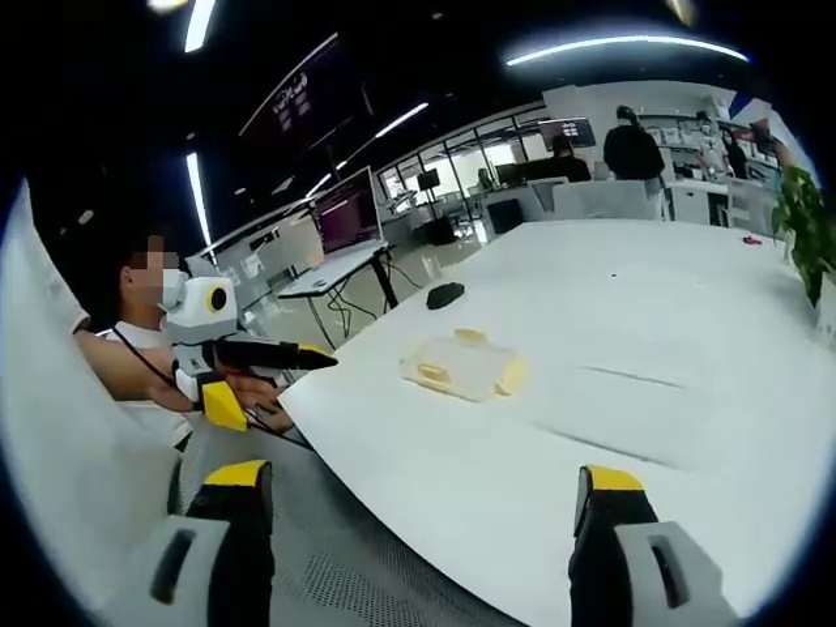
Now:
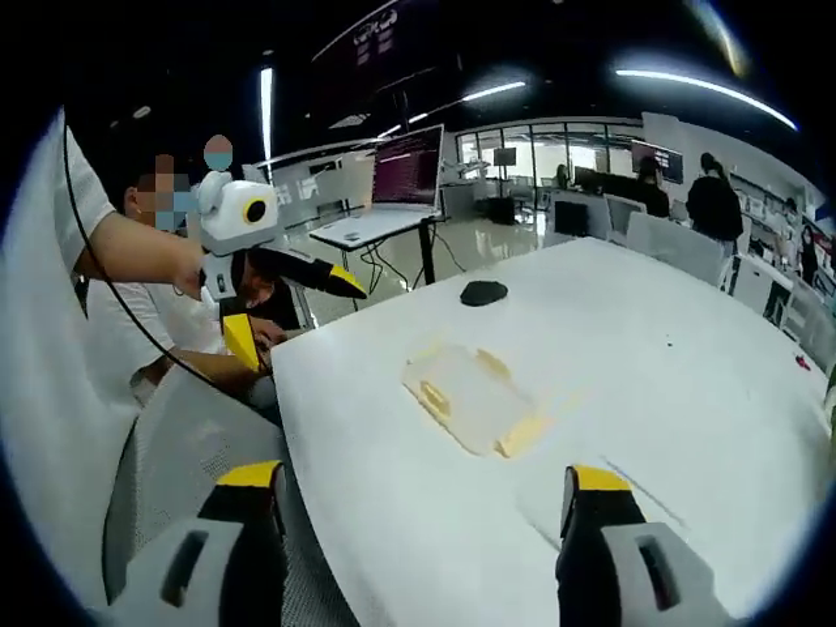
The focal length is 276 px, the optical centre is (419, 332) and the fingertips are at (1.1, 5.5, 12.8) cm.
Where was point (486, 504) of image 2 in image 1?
[503, 431]
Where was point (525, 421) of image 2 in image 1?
[511, 365]
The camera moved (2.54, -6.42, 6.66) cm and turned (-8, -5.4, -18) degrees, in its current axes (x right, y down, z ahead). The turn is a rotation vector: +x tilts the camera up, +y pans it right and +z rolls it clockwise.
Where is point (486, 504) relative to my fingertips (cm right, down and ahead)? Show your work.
Match in image 1: (503, 431)
Lens distortion: too large to triangulate
Depth ≈ 21.6 cm
Right of the camera ≈ 6.3 cm
Down from the camera ≈ 16.1 cm
From the fingertips = (right, down, depth) − fingertips = (6.3, 16.1, 21.6) − (1.1, 5.5, 12.8) = (5.2, 10.6, 8.8) cm
Would the fingertips close on that exact spot? no
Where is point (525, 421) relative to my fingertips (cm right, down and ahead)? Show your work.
Match in image 1: (511, 365)
Lens distortion: too large to triangulate
Depth ≈ 29.0 cm
Right of the camera ≈ 12.2 cm
Down from the camera ≈ 10.3 cm
From the fingertips = (right, down, depth) − fingertips = (12.2, 10.3, 29.0) − (1.1, 5.5, 12.8) = (11.1, 4.8, 16.2) cm
Would the fingertips close on that exact spot? no
